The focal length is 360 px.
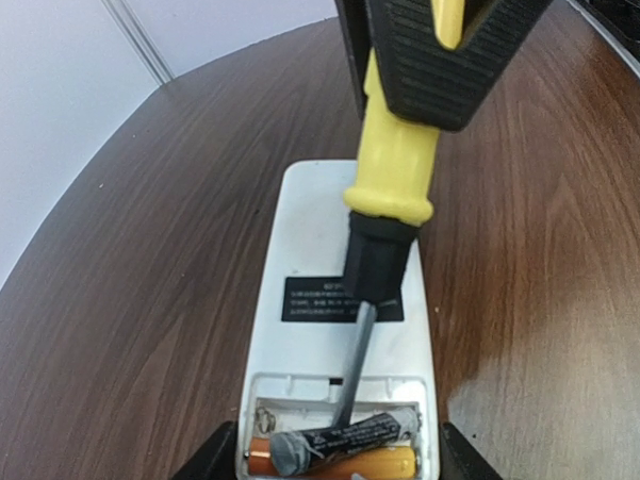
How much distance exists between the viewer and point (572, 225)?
0.124 m

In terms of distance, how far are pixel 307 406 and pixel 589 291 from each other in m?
0.107

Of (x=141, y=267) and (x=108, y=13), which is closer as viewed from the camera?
(x=141, y=267)

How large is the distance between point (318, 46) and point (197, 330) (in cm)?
35.7

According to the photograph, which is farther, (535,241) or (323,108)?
(323,108)

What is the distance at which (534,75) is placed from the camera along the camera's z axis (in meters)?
0.198

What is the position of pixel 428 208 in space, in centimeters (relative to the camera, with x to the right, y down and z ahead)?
(2.2, -0.6, 6.9)

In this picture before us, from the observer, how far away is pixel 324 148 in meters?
0.227

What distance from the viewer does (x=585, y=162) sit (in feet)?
0.457

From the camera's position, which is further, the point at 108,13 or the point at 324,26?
the point at 108,13

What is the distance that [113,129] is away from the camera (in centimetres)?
58.1

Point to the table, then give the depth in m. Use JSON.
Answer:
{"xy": [144, 310], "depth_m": 0.196}

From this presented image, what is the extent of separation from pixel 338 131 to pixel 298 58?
0.207m

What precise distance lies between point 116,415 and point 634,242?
10.06 inches

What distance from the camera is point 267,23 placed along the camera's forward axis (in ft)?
1.788

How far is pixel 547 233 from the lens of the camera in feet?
0.415

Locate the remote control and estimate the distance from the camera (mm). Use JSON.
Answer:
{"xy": [302, 236], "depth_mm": 126}

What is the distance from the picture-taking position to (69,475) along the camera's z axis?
137 millimetres

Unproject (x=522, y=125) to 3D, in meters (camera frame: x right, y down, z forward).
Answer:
(0.112, -0.066, 0.172)
